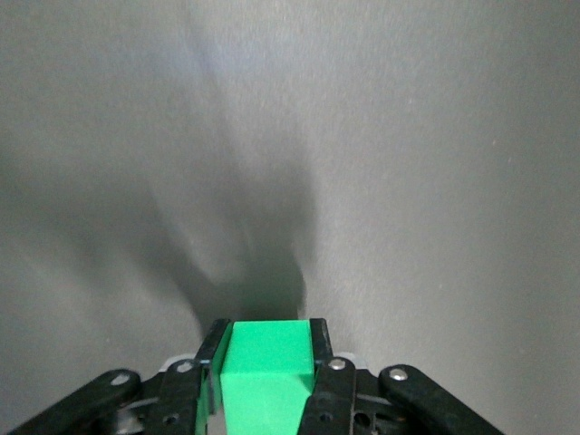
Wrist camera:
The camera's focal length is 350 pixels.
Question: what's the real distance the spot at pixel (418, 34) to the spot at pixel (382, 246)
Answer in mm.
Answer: About 94 millimetres.

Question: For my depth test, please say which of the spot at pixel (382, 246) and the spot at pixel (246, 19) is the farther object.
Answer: The spot at pixel (382, 246).

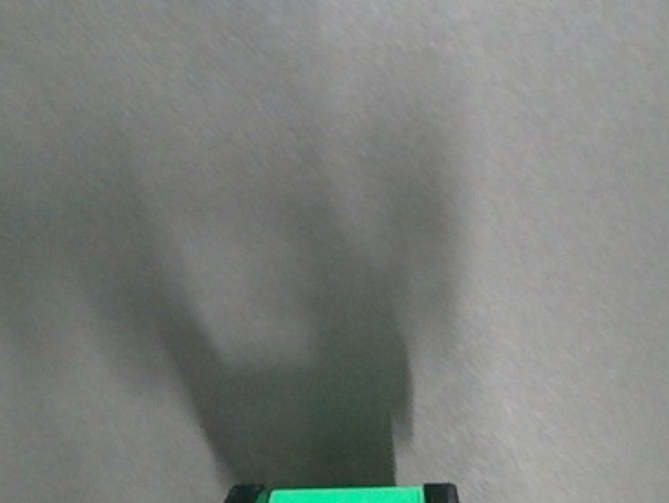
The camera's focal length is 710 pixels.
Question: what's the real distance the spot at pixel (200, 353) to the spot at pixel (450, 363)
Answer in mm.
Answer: About 60 millimetres.

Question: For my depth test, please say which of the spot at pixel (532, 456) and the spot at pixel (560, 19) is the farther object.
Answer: The spot at pixel (532, 456).

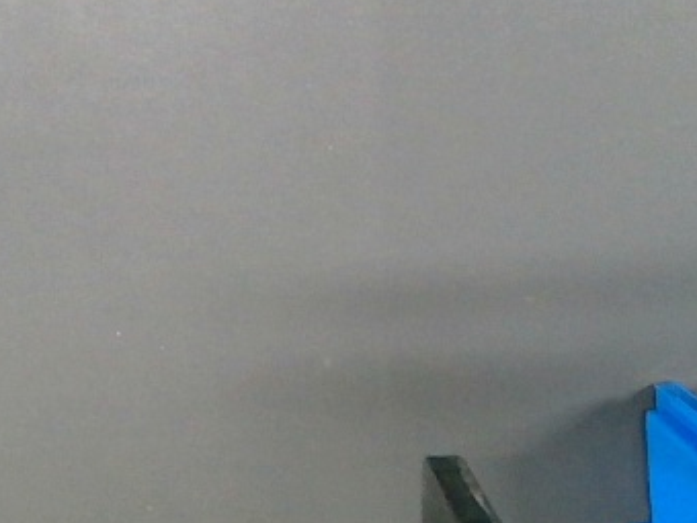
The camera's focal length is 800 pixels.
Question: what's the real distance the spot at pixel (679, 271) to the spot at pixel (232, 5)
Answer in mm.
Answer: About 382 millimetres.

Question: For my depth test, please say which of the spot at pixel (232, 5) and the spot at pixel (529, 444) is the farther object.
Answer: The spot at pixel (529, 444).

